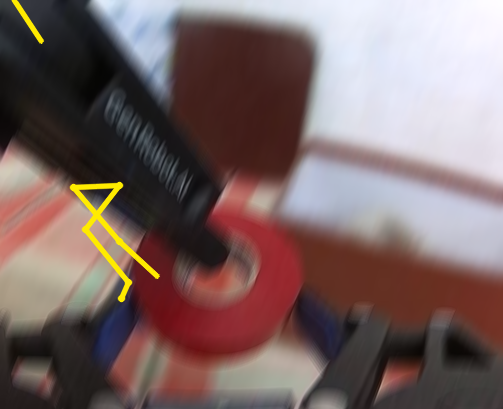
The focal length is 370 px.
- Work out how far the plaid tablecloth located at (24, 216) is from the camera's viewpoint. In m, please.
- Close to 0.37 meters.
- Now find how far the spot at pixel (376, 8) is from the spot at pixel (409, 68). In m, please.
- Roughly 0.10 meters.
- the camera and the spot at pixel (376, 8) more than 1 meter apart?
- Nope.
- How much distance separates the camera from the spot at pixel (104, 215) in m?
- I'd estimate 0.40 meters.
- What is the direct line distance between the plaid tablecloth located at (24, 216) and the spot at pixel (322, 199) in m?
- Best guess: 0.34 meters.
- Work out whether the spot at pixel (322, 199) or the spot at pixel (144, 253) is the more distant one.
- The spot at pixel (322, 199), I'd say.
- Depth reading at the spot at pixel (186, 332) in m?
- Estimated at 0.11 meters.
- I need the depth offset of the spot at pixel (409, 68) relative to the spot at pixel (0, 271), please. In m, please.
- I'd say 0.23 meters.
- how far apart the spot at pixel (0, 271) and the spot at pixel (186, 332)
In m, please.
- Around 0.26 meters.
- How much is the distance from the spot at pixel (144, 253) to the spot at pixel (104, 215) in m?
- It comes to 0.30 meters.
